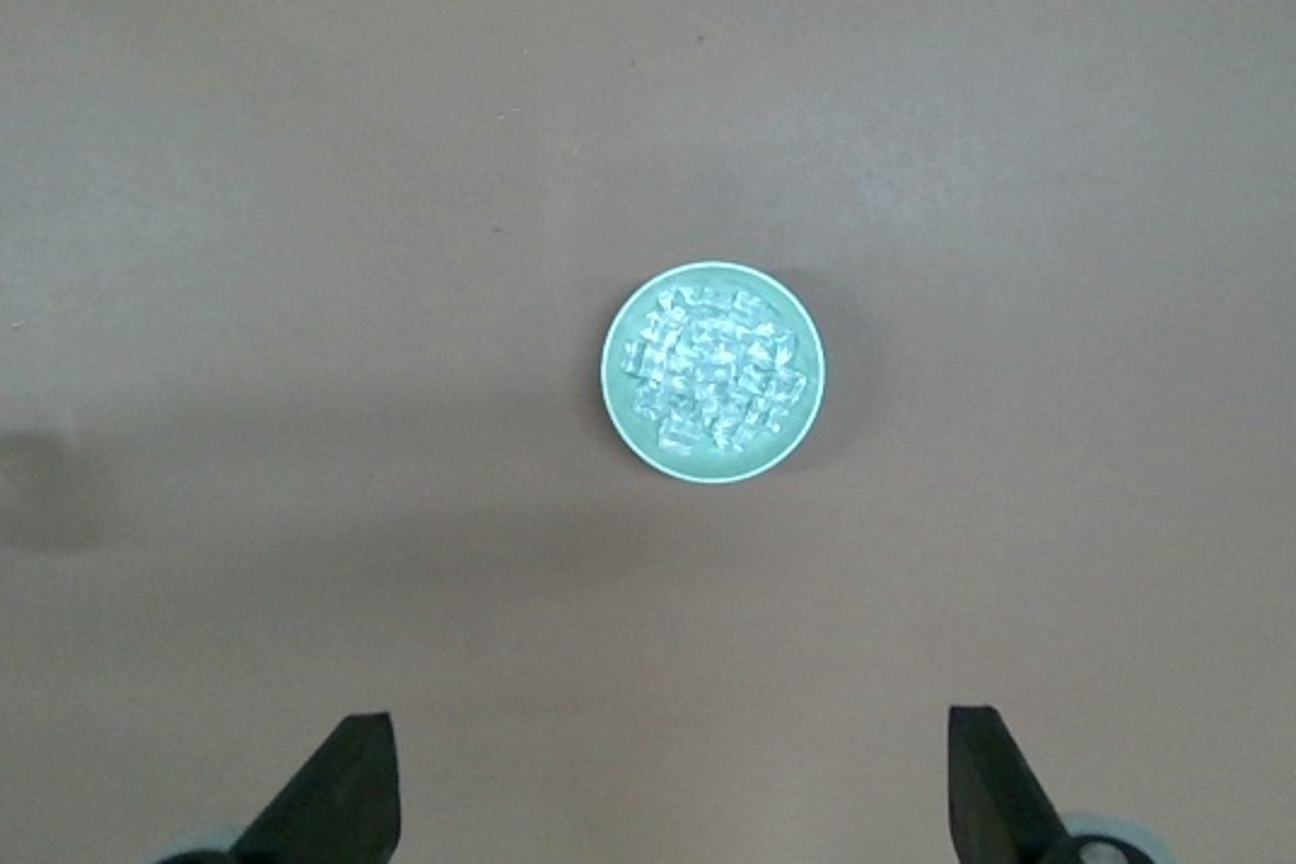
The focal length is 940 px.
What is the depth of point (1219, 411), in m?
0.623
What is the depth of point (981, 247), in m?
0.606
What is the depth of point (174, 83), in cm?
58.6
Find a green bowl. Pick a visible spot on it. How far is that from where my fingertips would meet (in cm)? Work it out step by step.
Where the fingertips would meet: at (672, 725), depth ~ 16.4 cm
Green bowl: at (710, 464), depth ~ 59.1 cm
Forward = object depth - fingertip depth = 59.1 - 16.4 = 42.7 cm
Right of the fingertips ~ -0.4 cm
Down from the fingertips ~ -1.0 cm
Distance = sqrt(forward**2 + right**2 + down**2) = sqrt(42.7**2 + (-0.4)**2 + (-1.0)**2) = 42.7 cm
